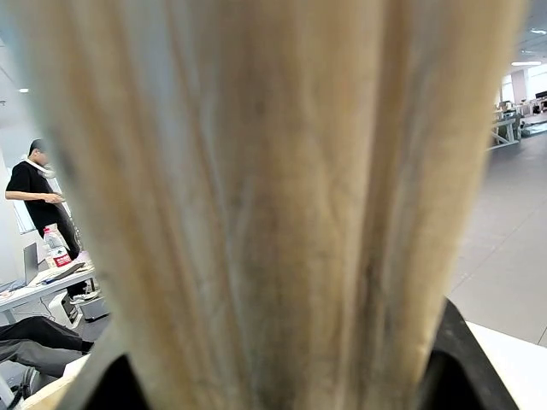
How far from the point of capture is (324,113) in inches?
1.69

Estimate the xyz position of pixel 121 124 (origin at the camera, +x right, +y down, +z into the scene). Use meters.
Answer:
(-0.027, -0.016, 0.043)

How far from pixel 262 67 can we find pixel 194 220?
2.8cm

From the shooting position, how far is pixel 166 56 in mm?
40

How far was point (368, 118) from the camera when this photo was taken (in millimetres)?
44

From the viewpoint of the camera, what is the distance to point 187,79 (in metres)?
0.041

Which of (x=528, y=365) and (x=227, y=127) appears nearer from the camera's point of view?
(x=227, y=127)

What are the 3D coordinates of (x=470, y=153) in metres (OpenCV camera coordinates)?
(0.032, -0.011, 0.045)

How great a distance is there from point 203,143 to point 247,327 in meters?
0.037

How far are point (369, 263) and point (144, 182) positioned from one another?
0.044 meters

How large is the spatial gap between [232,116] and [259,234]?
21mm

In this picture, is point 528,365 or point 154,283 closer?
point 154,283

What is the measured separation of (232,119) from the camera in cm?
4.3

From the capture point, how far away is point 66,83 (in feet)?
0.133

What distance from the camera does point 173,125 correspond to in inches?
1.71

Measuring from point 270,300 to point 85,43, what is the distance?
5.3 cm

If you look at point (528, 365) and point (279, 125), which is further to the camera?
point (528, 365)

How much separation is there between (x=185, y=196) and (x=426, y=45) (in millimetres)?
46

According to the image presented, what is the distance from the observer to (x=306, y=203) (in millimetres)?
46

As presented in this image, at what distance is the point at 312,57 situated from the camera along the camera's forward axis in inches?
1.58

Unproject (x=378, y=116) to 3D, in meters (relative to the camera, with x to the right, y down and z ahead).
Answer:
(0.016, -0.017, 0.044)
